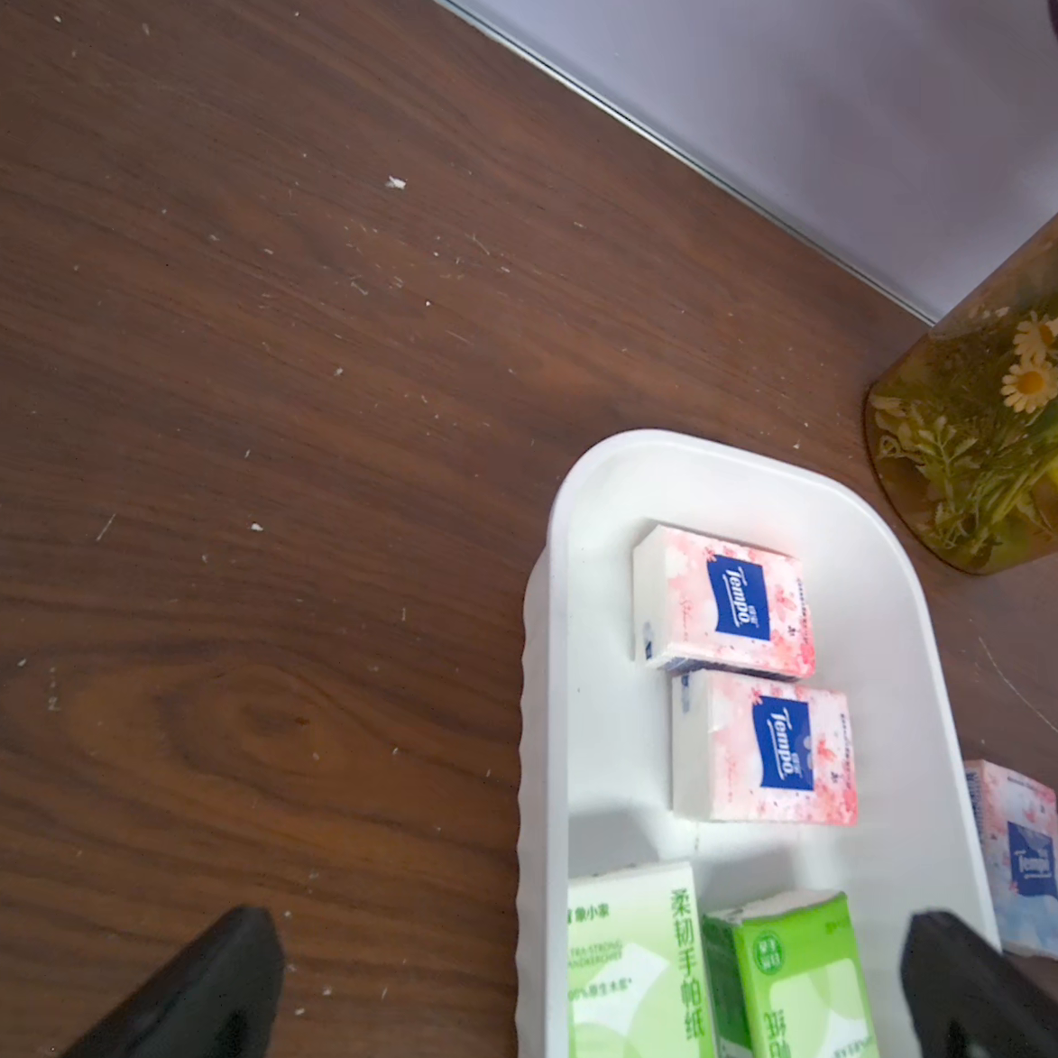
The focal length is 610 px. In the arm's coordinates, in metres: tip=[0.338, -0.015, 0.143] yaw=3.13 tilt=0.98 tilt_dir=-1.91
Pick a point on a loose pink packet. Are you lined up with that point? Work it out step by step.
Loose pink packet: at (1020, 872)
Going straight down, the gripper lands at: (433, 904)
Offset right in the image: about 0.260 m
Offset up in the image: about 0.010 m
Image right, in the arm's axes = (cos(yaw), sin(yaw)) = (cos(3.13), sin(3.13)) = (-1.000, 0.012)
Image up, in the arm's axes = (-sin(yaw), cos(yaw)) = (-0.012, -1.000)
Move = offset right * image right + offset up * image up = 0.260 * (-1.000, 0.012) + 0.010 * (-0.012, -1.000) = (-0.260, -0.007) m
Target = tip + move = (0.338, -0.015) + (-0.260, -0.007) = (0.078, -0.022) m
Length of the move = sqrt((-0.260)^2 + (-0.007)^2) = 0.260 m
Lined up (within 0.02 m)? 0.260 >= 0.02, so no
